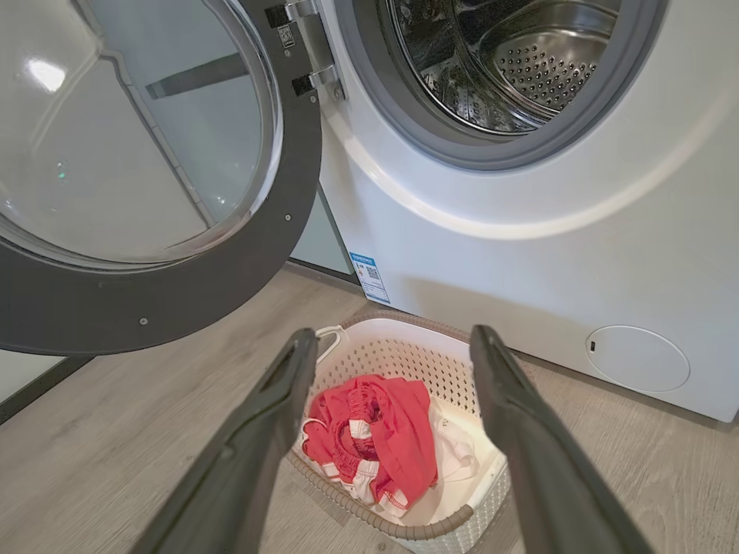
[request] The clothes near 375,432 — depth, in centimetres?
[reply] 43.1 centimetres
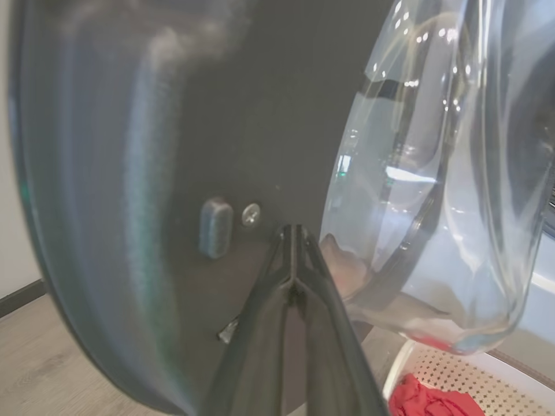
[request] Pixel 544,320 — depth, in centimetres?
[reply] 42.1 centimetres
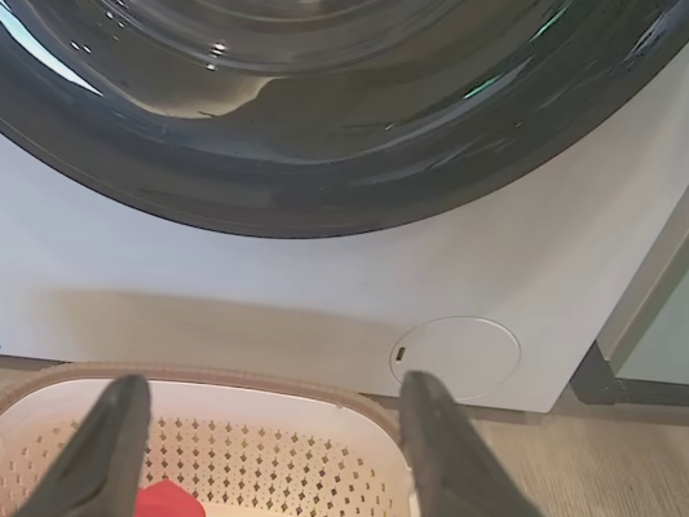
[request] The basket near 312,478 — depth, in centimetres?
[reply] 47.3 centimetres
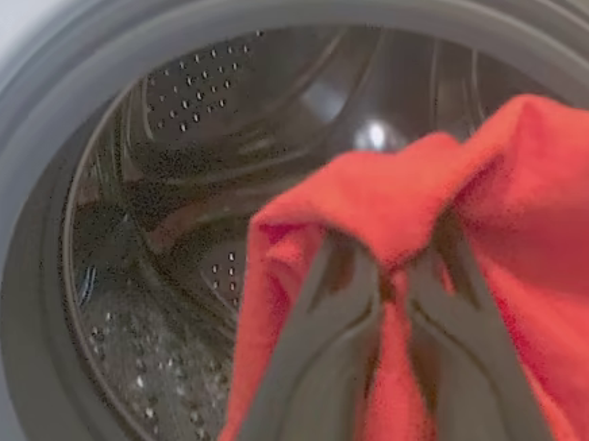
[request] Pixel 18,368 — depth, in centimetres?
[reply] 30.8 centimetres
